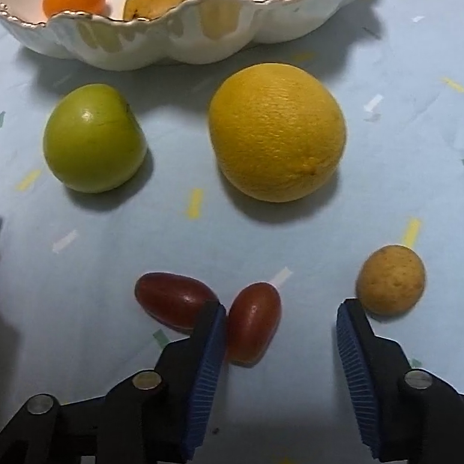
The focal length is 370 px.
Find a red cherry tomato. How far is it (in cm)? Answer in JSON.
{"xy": [253, 331], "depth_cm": 12.5}
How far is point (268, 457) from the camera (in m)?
0.113
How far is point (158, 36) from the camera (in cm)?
14.7
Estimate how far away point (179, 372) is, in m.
0.082
